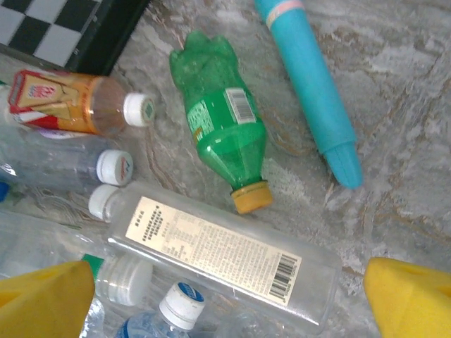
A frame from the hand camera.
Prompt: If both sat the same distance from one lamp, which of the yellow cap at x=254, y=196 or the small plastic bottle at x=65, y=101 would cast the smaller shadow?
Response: the yellow cap

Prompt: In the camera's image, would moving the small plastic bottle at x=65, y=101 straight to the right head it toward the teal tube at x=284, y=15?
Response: yes

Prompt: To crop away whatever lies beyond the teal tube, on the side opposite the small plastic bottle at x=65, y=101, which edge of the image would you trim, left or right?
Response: right

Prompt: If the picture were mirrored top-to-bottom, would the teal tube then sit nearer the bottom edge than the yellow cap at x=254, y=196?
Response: yes

